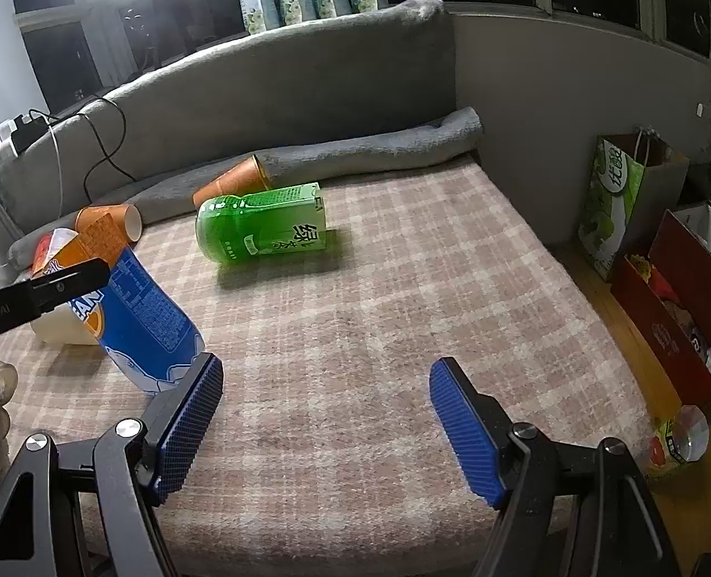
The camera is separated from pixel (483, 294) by 10.1 in.
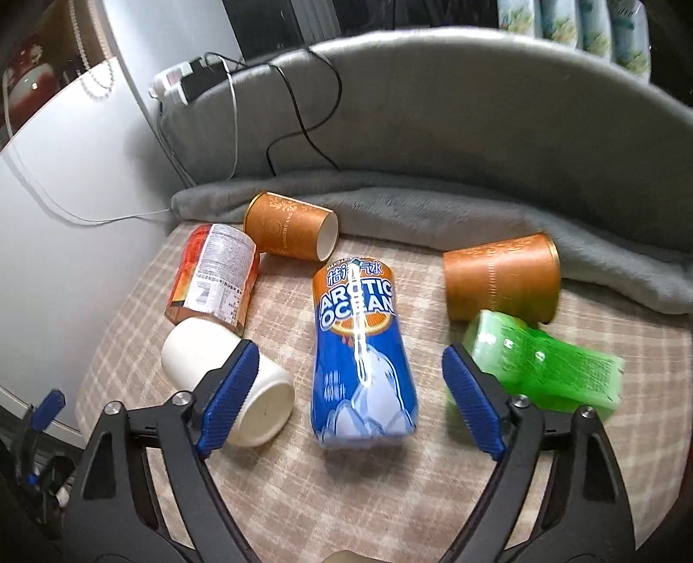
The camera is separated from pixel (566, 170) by 6.7 in.
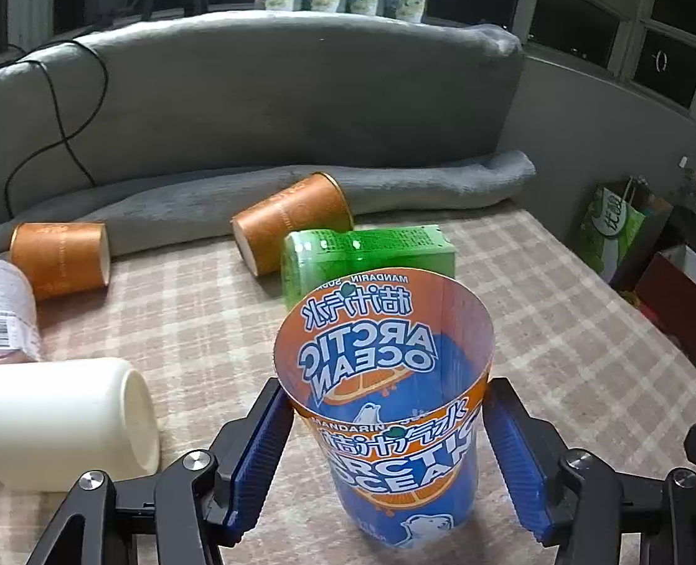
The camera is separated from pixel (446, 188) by 15.3 in.
